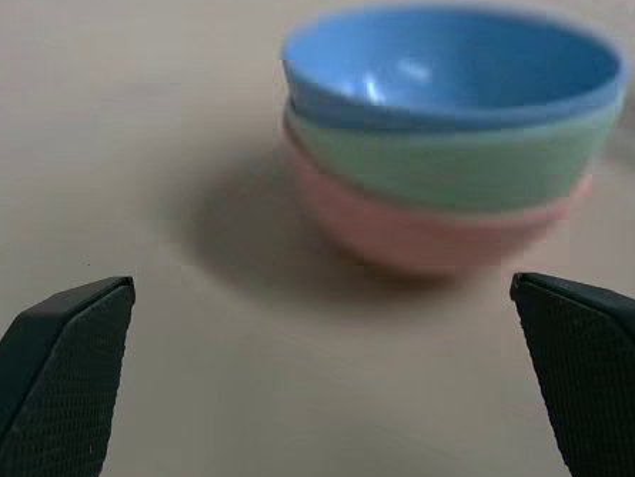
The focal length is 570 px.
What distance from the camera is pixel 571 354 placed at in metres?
0.087

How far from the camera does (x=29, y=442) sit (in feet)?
0.192

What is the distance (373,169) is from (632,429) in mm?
132

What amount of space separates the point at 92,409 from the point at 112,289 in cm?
2.1

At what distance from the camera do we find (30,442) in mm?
59

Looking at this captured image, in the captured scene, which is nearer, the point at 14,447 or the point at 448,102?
the point at 14,447

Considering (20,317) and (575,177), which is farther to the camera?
(575,177)

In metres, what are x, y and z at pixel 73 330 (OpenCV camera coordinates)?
(-0.032, 0.012, 0.071)

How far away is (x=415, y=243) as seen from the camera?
0.681 ft

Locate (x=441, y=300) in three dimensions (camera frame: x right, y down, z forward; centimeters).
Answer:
(5.1, 2.6, 23.8)

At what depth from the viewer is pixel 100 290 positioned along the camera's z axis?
0.286 feet

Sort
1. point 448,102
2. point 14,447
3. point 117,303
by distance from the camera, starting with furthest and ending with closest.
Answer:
point 448,102 > point 117,303 > point 14,447

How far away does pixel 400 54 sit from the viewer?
27.7 centimetres

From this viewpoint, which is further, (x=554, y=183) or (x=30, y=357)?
(x=554, y=183)

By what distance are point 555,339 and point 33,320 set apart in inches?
3.05

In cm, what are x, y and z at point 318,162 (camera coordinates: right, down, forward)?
(0.0, -2.9, 21.2)

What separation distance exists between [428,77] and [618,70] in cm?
8.6

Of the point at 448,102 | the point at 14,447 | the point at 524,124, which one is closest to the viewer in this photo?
the point at 14,447

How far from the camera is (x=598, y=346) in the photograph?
3.15 inches

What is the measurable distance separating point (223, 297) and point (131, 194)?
0.090 metres

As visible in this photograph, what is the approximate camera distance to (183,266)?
24.5cm

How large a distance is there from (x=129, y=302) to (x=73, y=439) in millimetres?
31

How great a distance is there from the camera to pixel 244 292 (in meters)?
0.236
